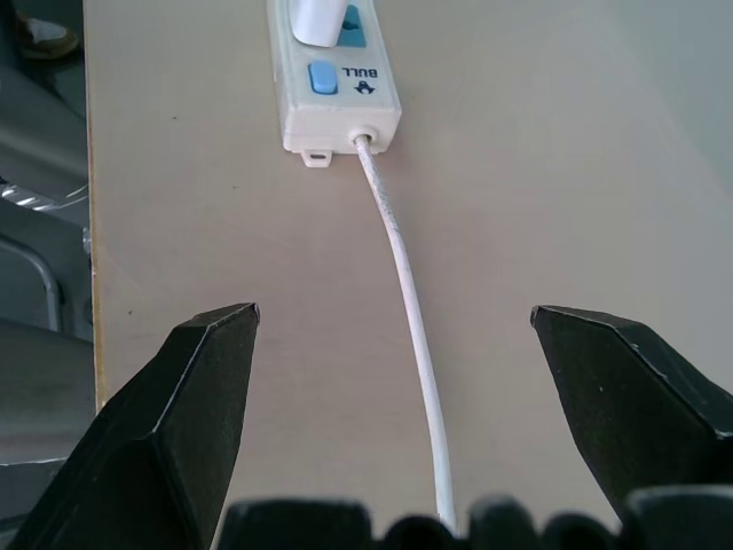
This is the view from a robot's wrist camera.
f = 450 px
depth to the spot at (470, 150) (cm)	27.6
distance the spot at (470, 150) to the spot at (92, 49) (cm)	22.1
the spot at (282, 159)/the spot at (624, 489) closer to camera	spot at (624, 489)
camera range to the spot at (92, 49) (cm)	24.2
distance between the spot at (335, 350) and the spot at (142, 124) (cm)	15.3
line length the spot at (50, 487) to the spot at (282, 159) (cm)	21.0
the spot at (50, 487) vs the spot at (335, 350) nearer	spot at (50, 487)
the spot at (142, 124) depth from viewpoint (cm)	23.1
